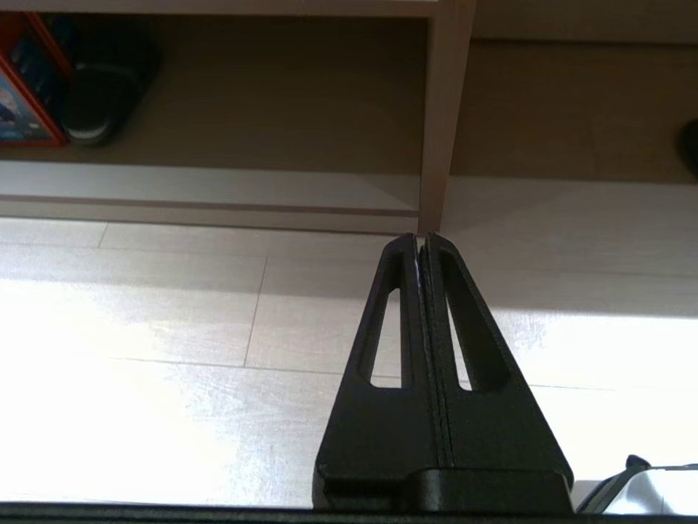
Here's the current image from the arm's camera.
- Checking: how far is pixel (19, 467) from the point at pixel (104, 91) (centimetres)? Just the number.
= 61.7
- What's the distance from my viewpoint to the point at pixel (104, 91) (centimetres)? Just the number.
= 86.0
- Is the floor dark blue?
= No, it's pale, light-coloured flooring.
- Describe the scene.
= A black two-fingered gripper points across a pale floor toward a wooden shelf unit. The shelf is mostly empty, with a dark rounded object and a red-edged item at its left end. Bright light washes out parts of the floor.
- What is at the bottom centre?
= It is a black gripper with two tapered fingers.
